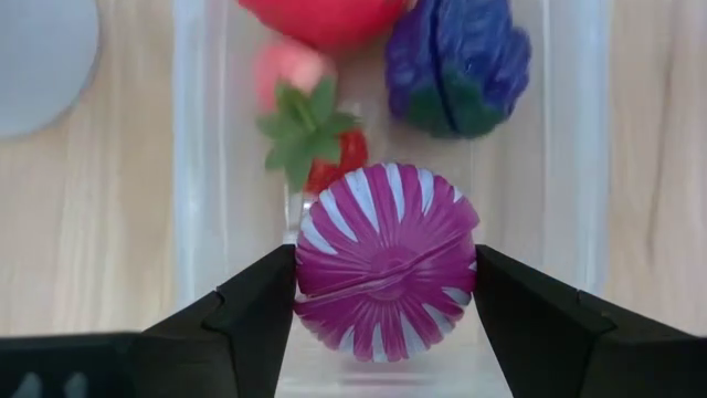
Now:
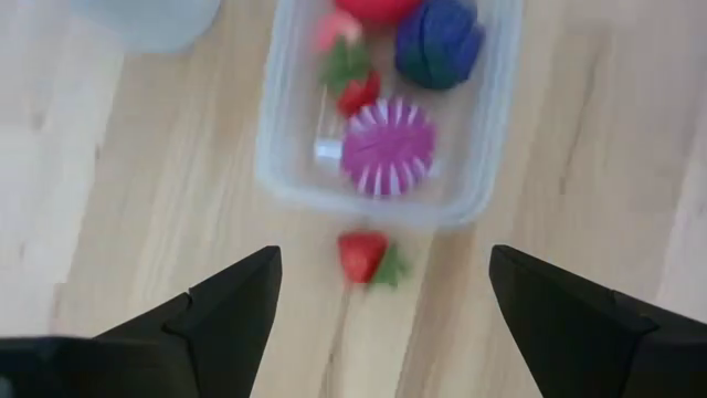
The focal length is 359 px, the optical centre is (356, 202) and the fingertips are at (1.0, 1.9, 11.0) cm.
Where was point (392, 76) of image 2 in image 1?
[383, 118]
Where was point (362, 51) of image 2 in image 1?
[330, 98]
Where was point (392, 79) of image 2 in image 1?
[383, 121]
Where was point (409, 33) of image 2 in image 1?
[413, 62]
